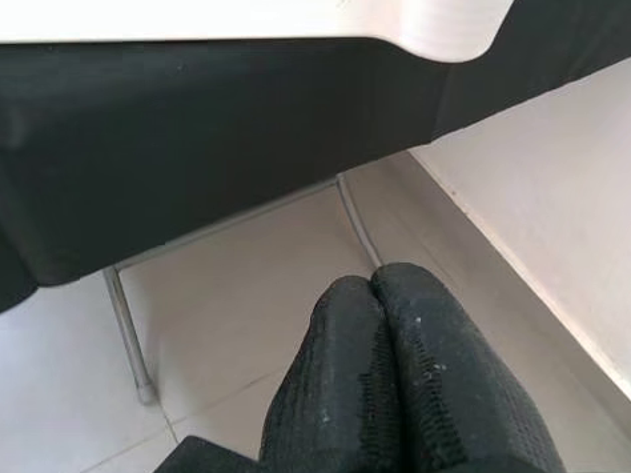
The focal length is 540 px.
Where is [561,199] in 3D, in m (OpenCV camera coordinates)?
(0.377, -0.057, 0.809)

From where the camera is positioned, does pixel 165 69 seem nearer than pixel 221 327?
Yes

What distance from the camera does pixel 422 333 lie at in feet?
0.24

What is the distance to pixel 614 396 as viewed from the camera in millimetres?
853

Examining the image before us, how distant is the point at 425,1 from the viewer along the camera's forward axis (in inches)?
8.74

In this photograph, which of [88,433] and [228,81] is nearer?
[228,81]

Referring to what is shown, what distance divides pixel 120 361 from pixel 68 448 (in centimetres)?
13.2

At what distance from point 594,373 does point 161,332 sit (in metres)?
0.70

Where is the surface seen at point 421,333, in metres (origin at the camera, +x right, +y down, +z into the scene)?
(0.014, 0.013, 0.073)

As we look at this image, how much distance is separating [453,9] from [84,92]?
0.15 meters

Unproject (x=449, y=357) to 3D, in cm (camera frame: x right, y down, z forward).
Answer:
(1.7, 1.5, 6.7)

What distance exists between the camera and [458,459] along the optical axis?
0.06 meters

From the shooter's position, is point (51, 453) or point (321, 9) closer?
point (321, 9)

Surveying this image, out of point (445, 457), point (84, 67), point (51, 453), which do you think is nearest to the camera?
point (445, 457)

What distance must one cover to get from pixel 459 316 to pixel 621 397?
0.93m

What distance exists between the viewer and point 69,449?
0.76 meters

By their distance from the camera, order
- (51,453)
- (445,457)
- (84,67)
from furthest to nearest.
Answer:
(51,453) > (84,67) > (445,457)

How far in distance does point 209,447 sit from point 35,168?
0.628ft

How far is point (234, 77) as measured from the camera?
23.8 cm

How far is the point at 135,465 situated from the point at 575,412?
0.67m

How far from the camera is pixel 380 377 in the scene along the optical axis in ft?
0.23

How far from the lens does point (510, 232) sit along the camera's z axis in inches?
36.99

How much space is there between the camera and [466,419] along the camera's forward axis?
0.06 m
